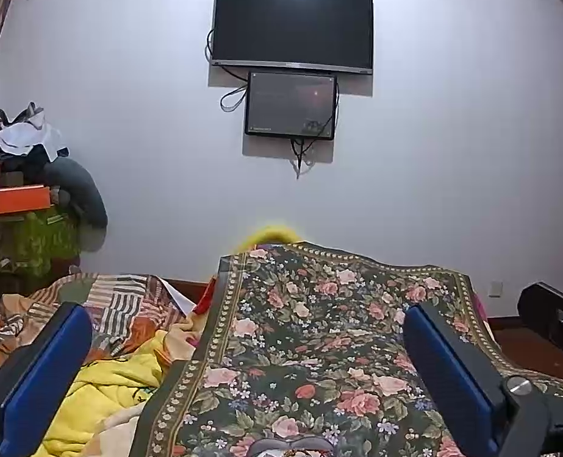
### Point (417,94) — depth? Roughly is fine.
1.6 m.

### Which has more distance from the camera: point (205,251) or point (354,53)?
Point (205,251).

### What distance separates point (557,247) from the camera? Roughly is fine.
1.8 m.

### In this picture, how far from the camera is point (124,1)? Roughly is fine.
1.5 m.

